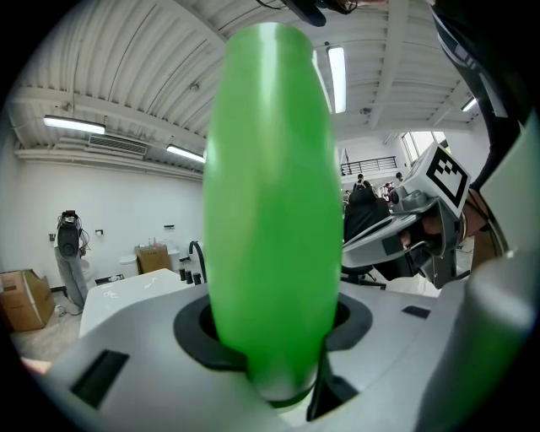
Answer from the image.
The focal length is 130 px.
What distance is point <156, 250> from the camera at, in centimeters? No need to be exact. about 190 cm
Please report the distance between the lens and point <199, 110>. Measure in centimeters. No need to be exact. about 162 cm
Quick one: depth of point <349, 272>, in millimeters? about 916 mm
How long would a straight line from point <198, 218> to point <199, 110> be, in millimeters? about 3002 mm
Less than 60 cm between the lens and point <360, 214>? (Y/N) N
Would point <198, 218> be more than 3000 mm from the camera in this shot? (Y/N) Y
